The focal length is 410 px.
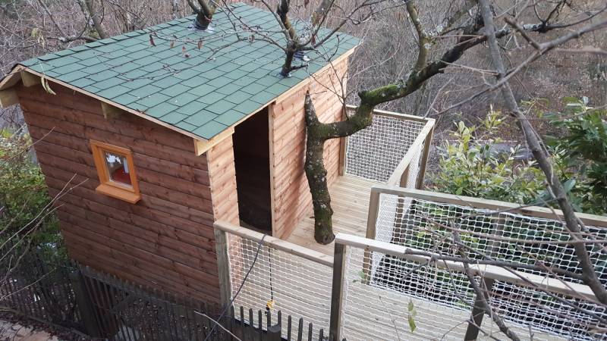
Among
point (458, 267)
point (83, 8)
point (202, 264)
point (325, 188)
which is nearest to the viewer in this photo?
point (458, 267)

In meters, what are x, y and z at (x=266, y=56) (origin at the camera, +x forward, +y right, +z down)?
(5.05, -0.46, -1.42)

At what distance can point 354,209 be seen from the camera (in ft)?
19.8

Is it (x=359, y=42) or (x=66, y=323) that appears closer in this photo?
(x=66, y=323)

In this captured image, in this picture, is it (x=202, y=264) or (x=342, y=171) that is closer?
(x=202, y=264)

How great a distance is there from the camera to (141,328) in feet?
14.2

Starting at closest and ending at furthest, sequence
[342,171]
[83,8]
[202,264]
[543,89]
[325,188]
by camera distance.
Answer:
1. [202,264]
2. [325,188]
3. [342,171]
4. [83,8]
5. [543,89]

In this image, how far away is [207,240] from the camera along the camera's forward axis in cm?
401

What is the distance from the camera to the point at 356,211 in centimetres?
598

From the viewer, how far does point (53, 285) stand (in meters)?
4.53

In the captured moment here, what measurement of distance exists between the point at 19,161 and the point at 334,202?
534cm

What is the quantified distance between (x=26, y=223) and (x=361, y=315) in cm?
528

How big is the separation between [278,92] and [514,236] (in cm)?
273

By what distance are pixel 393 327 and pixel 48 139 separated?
4.12m

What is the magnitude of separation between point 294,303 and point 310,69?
9.06 ft

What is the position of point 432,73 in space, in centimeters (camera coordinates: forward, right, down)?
(398, 126, -96)

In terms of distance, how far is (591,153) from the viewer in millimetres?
3781

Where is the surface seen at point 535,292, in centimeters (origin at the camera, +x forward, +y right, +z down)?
(290, 166, 87)

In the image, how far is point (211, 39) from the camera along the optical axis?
5215 mm

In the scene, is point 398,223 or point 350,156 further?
point 350,156

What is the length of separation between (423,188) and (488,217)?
3.27 metres

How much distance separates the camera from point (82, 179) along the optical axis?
4520mm

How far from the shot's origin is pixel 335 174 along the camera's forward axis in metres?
6.73
